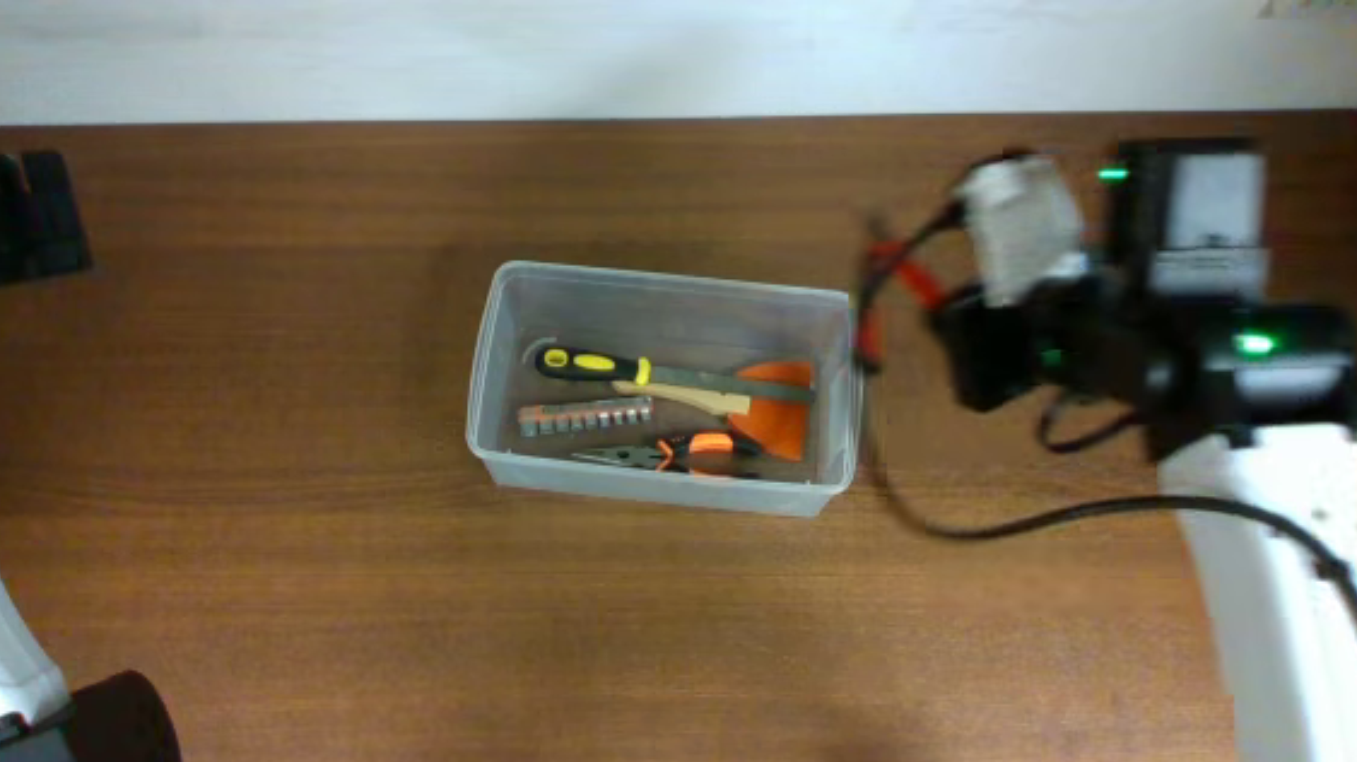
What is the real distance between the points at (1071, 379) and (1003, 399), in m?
0.05
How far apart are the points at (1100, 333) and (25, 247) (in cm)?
55.7
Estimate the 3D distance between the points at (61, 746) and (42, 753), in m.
0.007
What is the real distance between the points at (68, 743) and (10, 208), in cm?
31.0
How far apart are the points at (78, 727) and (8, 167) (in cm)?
31.5
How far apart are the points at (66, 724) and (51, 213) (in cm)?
31.4
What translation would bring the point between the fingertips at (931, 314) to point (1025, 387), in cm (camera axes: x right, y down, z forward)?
2.9, 5.1, -8.6
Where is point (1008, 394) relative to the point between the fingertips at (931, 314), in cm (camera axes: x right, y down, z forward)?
1.8, 5.5, -8.9
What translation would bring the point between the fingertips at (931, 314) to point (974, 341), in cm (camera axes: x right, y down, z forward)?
-0.6, 2.6, -10.5
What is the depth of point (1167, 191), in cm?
50.1
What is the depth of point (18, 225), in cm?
58.0
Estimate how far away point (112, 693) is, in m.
0.47
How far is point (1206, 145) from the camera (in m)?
0.49
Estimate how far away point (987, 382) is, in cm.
61.9
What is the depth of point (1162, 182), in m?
0.51
